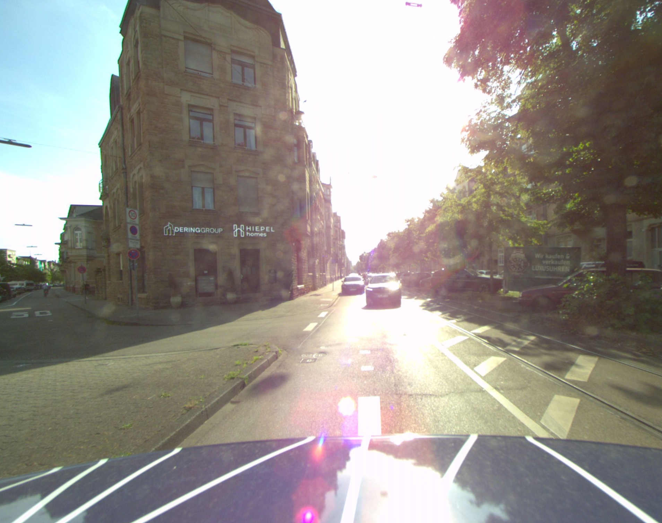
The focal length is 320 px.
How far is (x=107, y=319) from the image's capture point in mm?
15268

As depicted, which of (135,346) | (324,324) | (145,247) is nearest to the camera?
(135,346)

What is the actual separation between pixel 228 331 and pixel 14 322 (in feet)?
42.8

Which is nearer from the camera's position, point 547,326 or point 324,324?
point 547,326

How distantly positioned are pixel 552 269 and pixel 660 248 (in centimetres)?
1295

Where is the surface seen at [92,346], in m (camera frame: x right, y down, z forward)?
(-6.27, 2.29, 9.12)

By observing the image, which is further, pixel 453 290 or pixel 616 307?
pixel 453 290

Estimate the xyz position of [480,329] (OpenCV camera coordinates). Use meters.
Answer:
(4.17, 1.88, 8.22)

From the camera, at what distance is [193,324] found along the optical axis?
495 inches

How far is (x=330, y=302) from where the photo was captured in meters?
18.5

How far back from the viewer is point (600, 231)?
7159 millimetres

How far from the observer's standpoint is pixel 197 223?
17.6 m

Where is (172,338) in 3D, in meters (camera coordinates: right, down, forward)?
(-4.58, 2.30, 9.79)

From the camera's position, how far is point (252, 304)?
18026 millimetres

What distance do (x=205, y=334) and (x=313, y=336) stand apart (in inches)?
146

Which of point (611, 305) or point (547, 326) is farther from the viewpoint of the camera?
point (547, 326)

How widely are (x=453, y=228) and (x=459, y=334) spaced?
29.1 ft

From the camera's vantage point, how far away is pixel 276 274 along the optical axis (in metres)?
18.9

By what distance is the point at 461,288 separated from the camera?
1894 centimetres

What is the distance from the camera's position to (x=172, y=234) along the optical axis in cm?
1716

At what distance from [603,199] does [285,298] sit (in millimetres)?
15223

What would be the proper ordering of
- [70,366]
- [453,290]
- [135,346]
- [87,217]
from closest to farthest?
[70,366]
[135,346]
[453,290]
[87,217]

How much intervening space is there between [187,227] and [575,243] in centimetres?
2815
